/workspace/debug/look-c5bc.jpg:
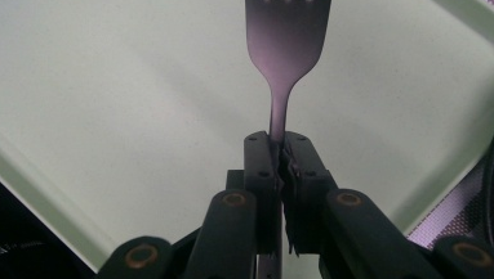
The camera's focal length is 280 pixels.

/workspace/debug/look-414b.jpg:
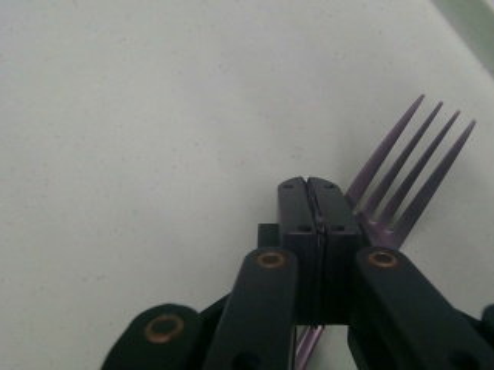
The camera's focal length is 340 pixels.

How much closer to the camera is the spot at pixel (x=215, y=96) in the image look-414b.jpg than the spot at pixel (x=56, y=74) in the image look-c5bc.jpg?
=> 2.9 inches
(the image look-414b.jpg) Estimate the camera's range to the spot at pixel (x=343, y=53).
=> 5.0 inches
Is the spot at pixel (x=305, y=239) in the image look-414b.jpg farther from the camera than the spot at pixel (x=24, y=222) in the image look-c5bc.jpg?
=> no
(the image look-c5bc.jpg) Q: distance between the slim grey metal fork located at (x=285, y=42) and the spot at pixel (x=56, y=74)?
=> 7.2 inches
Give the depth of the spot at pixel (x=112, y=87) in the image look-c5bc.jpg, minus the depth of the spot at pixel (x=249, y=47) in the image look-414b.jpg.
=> 2.5 inches
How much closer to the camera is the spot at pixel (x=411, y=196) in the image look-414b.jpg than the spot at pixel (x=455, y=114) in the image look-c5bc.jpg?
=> 1.9 inches
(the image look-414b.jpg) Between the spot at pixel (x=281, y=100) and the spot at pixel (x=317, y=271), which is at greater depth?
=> the spot at pixel (x=281, y=100)
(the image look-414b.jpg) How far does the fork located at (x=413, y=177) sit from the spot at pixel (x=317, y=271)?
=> 2.4 inches
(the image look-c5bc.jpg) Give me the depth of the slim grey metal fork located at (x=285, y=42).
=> 3.8 inches
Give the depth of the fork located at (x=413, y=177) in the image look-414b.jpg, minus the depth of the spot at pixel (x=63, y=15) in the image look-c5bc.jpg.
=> -3.4 inches
